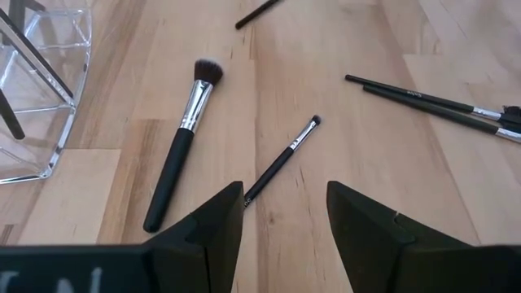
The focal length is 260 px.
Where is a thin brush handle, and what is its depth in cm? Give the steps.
Location: (180, 149)
Endpoints: (150, 232), (186, 129)
Size in the image = √((186 - 150)² + (232 - 129)²) = 109 px
Real size ≈ 6.8 cm
Distance = focal length × real size / size in the image = 260 × 6.8 / 109 = 16.2 cm
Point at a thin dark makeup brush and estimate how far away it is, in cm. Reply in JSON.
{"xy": [458, 118], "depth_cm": 20.3}
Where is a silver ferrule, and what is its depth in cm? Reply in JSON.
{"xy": [201, 89], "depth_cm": 20.1}
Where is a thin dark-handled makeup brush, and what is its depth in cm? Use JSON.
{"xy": [208, 72], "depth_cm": 20.8}
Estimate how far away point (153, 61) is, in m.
0.224
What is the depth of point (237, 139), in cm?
18.8
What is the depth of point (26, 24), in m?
0.235
